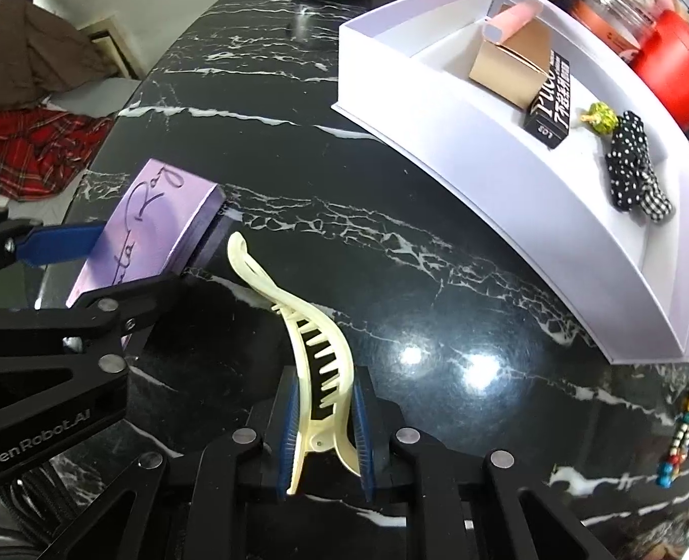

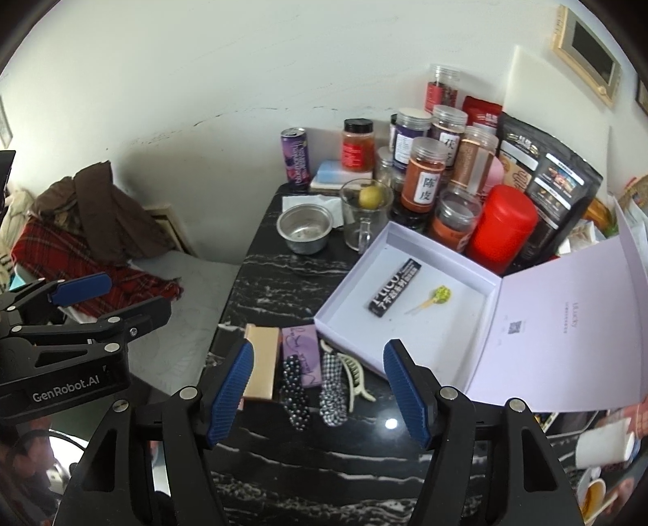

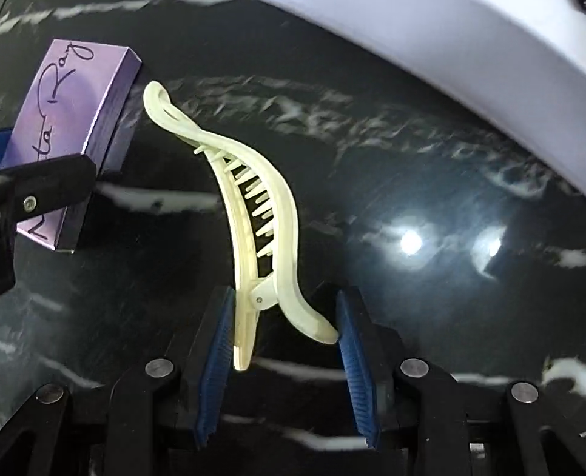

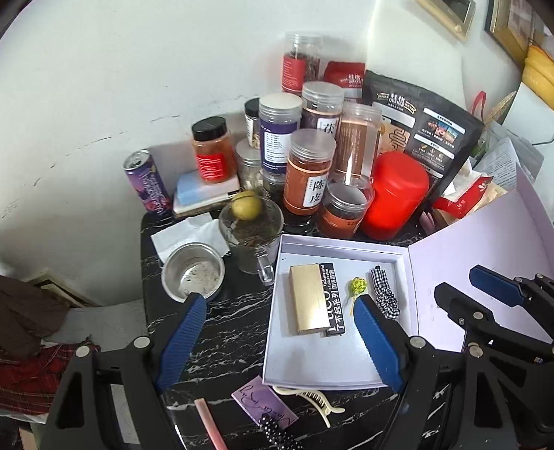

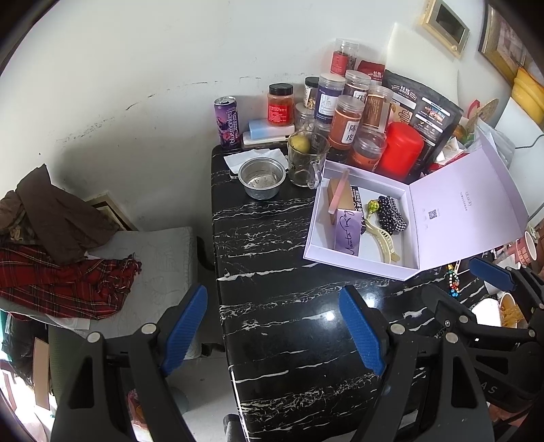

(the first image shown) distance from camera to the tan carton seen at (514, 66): 133 millimeters
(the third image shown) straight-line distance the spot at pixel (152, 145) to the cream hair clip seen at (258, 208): 57 millimeters
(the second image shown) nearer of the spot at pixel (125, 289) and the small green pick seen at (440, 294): The small green pick seen at (440, 294)
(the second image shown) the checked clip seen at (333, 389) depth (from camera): 288 millimeters
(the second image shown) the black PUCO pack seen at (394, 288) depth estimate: 380 millimeters
